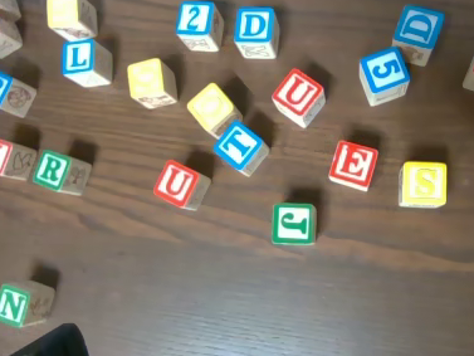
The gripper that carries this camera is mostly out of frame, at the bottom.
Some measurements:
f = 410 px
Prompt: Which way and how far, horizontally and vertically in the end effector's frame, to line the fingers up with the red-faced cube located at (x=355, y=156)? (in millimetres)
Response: 54 millimetres to the right, 26 millimetres down

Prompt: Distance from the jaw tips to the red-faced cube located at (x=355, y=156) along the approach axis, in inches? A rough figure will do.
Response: 9 inches

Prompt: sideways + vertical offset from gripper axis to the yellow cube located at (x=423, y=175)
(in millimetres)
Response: 101 millimetres to the right, 36 millimetres down

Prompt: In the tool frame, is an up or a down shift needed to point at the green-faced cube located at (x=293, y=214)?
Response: down

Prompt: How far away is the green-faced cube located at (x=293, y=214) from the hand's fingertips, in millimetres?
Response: 212 millimetres

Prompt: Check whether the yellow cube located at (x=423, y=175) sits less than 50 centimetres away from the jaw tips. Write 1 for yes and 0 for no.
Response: 1

